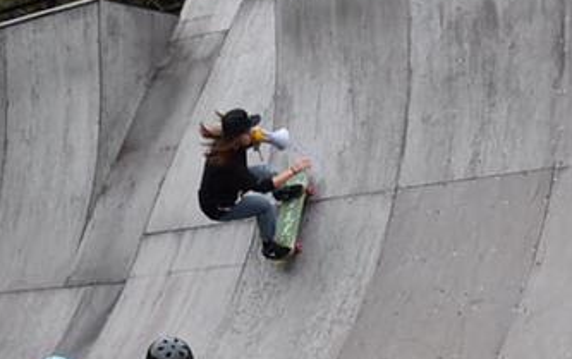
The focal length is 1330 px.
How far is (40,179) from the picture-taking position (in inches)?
600

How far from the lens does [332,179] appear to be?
11.2 metres

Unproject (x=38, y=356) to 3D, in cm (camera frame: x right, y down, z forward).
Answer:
(-247, 177, 1333)

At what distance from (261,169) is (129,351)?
7.77 ft

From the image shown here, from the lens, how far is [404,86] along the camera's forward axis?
430 inches

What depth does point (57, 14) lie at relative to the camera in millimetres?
15266

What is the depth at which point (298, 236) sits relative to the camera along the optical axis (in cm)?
1113

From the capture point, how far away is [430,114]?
34.7 feet

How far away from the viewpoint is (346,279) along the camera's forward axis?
1055 cm

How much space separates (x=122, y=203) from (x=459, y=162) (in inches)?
196

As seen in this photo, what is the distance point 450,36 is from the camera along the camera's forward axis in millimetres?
10654

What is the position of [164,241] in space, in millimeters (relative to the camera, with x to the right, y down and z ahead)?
(-1183, 603, 12979)

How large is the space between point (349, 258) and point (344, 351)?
2.79 ft

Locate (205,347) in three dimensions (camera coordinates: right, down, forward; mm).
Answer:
(-689, 1438, 11352)

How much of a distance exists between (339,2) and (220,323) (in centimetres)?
298

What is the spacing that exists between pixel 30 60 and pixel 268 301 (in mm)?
5758

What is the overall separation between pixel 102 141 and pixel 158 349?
7.48 m

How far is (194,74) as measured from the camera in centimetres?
1474
